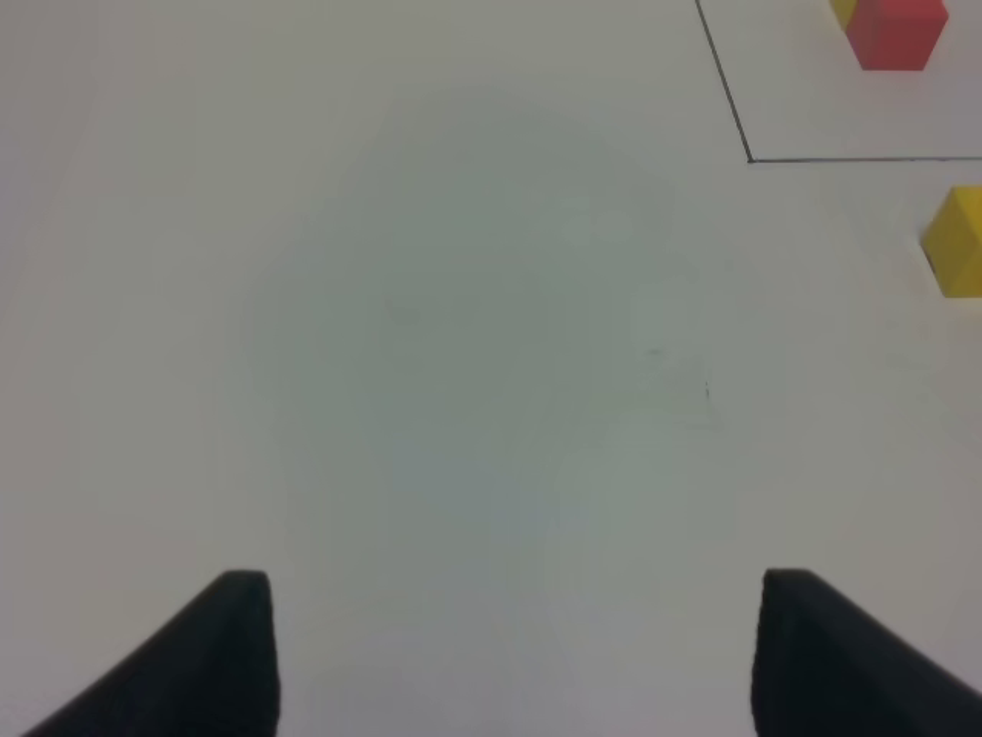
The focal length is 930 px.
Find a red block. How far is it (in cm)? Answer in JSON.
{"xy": [895, 34], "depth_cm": 54.6}
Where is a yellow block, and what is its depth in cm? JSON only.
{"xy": [953, 238], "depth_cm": 45.9}
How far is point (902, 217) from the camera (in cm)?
48.9
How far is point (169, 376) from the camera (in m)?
0.41
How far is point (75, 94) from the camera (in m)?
0.52
